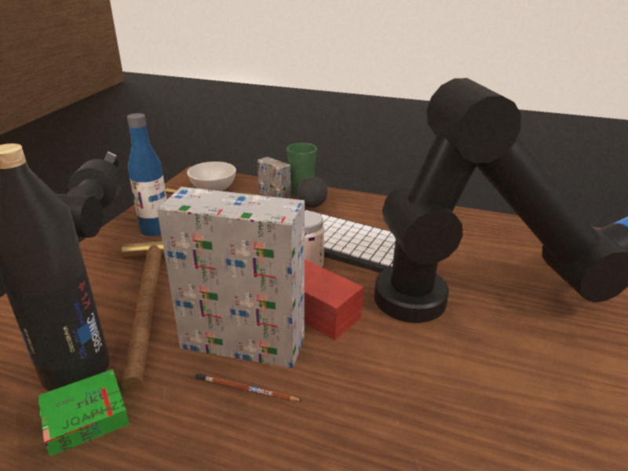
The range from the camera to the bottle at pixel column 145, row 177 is 90.6 cm.
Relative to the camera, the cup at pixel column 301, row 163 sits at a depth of 107.9 cm.
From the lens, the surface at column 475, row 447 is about 56.8 cm away.
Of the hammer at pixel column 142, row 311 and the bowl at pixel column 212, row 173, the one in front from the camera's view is the hammer.
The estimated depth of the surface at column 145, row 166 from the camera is 89.9 cm.
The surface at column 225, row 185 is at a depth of 111.8 cm.
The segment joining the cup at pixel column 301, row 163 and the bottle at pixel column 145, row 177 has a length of 33.4 cm.
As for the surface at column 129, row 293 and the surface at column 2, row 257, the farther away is the surface at column 129, row 293.
